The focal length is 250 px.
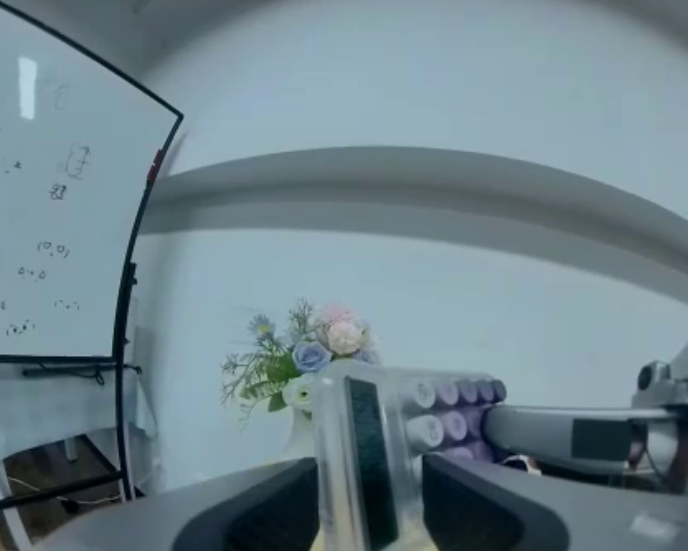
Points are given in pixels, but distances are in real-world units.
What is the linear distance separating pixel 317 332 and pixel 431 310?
0.361m

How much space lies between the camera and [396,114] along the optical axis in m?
0.555

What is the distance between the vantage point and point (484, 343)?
507 millimetres

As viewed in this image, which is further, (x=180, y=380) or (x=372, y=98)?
(x=180, y=380)

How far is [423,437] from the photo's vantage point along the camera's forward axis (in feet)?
0.313

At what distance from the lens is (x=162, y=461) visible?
71.0 cm

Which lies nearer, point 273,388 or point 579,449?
point 579,449

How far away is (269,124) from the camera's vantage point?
67.8 cm

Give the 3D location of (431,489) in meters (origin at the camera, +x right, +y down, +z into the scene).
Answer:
(0.037, 0.089, 0.076)

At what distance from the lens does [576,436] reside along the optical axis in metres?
0.068

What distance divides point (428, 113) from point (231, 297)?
741mm

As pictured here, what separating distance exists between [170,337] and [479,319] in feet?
3.351

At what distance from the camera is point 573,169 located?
0.400m

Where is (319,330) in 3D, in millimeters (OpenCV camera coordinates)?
(-31, 68, 302)

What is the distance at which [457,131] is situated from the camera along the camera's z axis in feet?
1.630

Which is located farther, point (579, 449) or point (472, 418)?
point (472, 418)

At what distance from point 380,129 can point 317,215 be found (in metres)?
0.289

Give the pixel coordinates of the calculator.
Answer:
[367,464]
